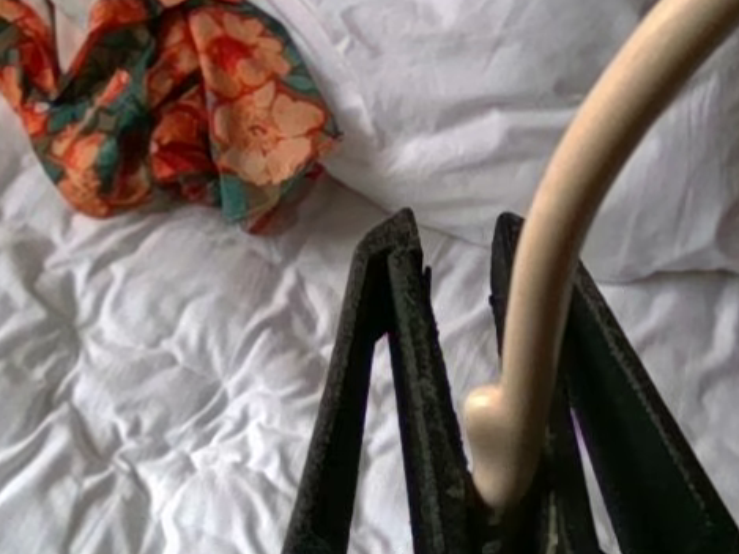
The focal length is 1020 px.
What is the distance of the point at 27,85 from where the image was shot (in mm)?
907

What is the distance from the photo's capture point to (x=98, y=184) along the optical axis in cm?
84.6

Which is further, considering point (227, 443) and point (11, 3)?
point (11, 3)

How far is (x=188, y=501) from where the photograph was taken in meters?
0.733

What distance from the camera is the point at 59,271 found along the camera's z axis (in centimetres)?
83.4

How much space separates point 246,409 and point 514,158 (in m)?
0.303

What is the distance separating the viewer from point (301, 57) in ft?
2.917

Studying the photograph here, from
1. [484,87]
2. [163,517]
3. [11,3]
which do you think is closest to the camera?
[163,517]

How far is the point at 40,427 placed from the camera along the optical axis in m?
0.745

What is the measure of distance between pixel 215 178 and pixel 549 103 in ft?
0.932

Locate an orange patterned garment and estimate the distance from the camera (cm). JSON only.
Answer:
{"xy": [147, 76], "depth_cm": 83.3}

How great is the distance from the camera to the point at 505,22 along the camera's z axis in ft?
2.667

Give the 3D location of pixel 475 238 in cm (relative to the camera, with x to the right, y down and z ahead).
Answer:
(9.5, -3.5, 92.0)

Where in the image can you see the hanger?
[632, 76]

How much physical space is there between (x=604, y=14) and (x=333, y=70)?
0.230m

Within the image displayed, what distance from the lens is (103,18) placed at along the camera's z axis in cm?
83.4

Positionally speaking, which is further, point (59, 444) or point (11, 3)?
point (11, 3)

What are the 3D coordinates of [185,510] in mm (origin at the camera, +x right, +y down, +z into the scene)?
(-132, 167, 727)

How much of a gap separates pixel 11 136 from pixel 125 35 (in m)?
0.149
